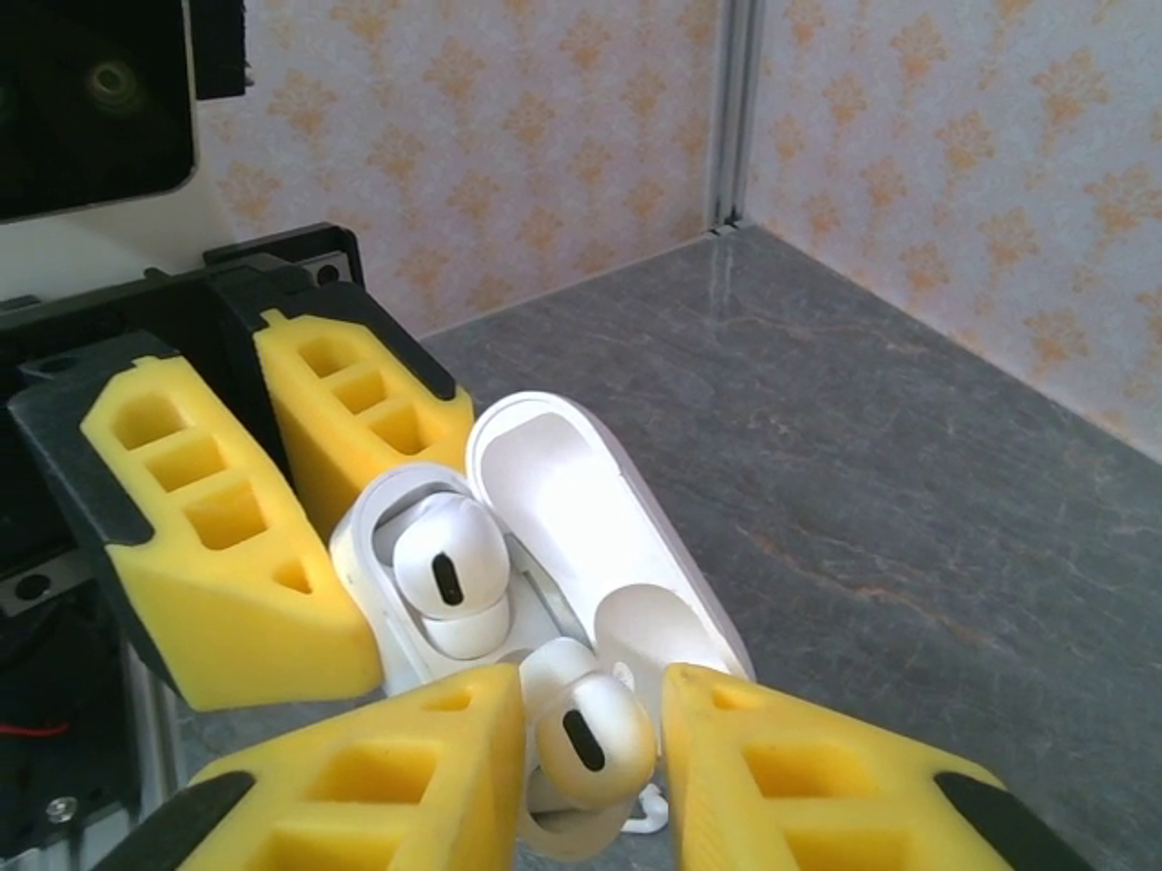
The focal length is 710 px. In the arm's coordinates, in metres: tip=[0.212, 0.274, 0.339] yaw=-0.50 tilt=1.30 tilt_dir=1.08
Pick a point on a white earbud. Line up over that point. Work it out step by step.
White earbud: pixel (449, 554)
Spot straight below the gripper: (591, 696)
Gap right in the image ≈ -0.018 m
Gap up in the image ≈ 0.013 m
Image right, in the arm's axes = (cos(yaw), sin(yaw)) = (cos(-0.50), sin(-0.50)) = (0.878, -0.479)
Image up, in the arm's axes = (-sin(yaw), cos(yaw)) = (0.479, 0.878)
Move = gap right · image right + gap up · image up = -0.018 · (0.878, -0.479) + 0.013 · (0.479, 0.878) = (-0.010, 0.020) m
Goal = tip + move = (0.212, 0.274) + (-0.010, 0.020) = (0.202, 0.294) m
Length of the move = √((-0.010)² + 0.020²) = 0.022 m
Lined up before moving (within 0.02 m)? 0.022 ≥ 0.02, so no
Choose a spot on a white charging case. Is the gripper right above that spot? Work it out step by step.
White charging case: pixel (607, 576)
Spot straight below the gripper: (591, 696)
Gap right in the image ≈ 0.002 m
Gap up in the image ≈ 0.016 m
Image right, in the arm's axes = (cos(yaw), sin(yaw)) = (cos(-0.50), sin(-0.50)) = (0.878, -0.479)
Image up, in the arm's axes = (-sin(yaw), cos(yaw)) = (0.479, 0.878)
Move = gap right · image right + gap up · image up = 0.002 · (0.878, -0.479) + 0.016 · (0.479, 0.878) = (0.009, 0.013) m
Goal = tip + move = (0.212, 0.274) + (0.009, 0.013) = (0.221, 0.287) m
Length of the move = √(0.009² + 0.013²) = 0.016 m
Lined up (within 0.02 m)? 0.016 < 0.02, so yes
